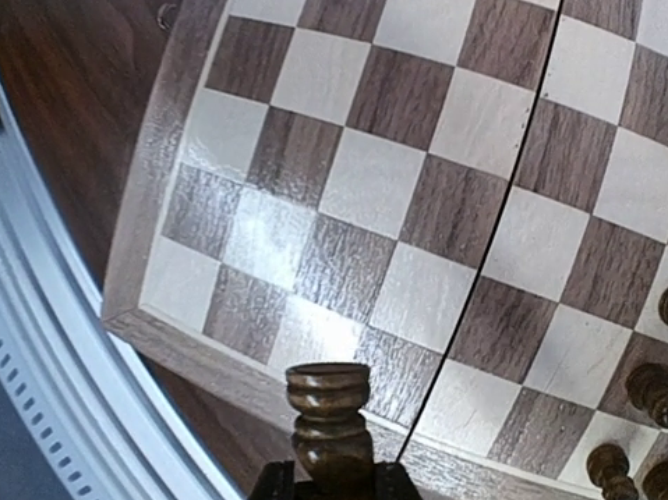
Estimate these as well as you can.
Q1. distance camera the surface at column 488, row 133
A1. 0.144 m

Q2. Next: the surface at column 43, row 109 or the surface at column 261, row 48, which is closer to the camera?
A2. the surface at column 261, row 48

Q3. Let me know the depth of the surface at column 373, row 389.
A3. 0.163 m

Q4. Give the depth of the surface at column 17, row 261 relative to the camera.
A4. 0.242 m

